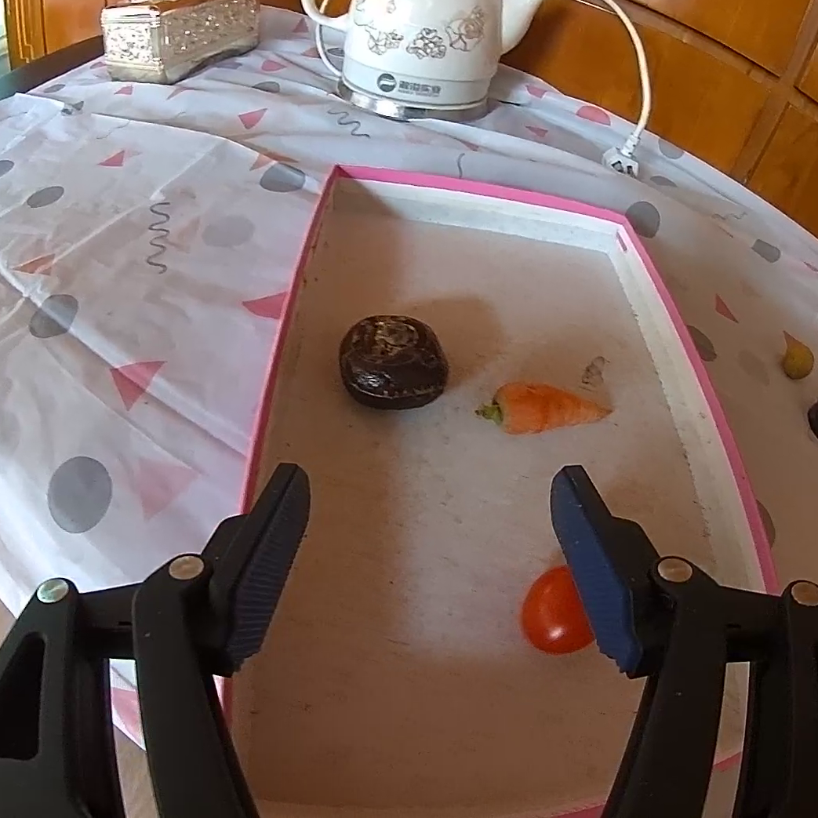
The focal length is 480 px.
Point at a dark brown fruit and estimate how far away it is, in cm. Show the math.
Location: (394, 366)
Edges: (339, 362), (447, 362)
Size in pixels = 447 - 339 = 108 px
Real size ≈ 4.1 cm
Depth = focal length * real size / size in pixels = 480 * 4.1 / 108 = 18.2 cm
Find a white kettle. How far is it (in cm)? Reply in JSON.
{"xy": [430, 23], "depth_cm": 33.2}
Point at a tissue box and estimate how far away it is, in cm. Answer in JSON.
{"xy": [164, 34], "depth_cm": 35.7}
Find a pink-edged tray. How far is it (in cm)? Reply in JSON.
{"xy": [394, 688], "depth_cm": 12.0}
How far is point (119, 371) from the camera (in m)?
0.175
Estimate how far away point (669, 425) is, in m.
0.211
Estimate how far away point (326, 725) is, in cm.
10.8
